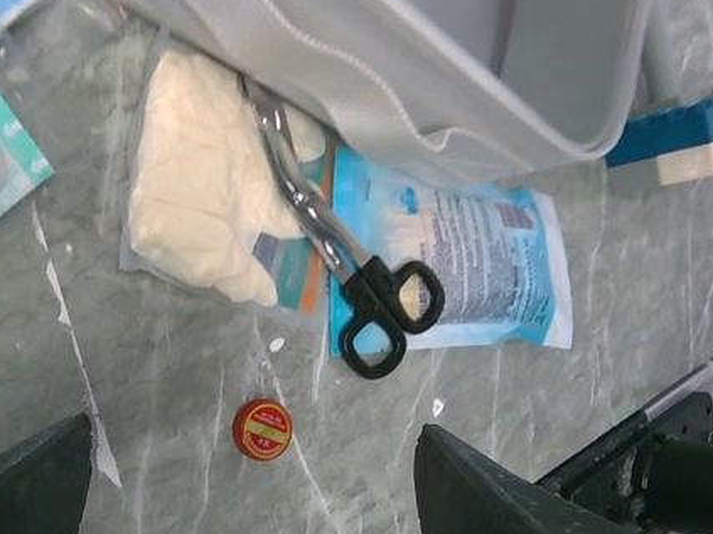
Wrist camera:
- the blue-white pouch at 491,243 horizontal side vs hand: Right.
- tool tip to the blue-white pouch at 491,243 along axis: 18.6 centimetres.
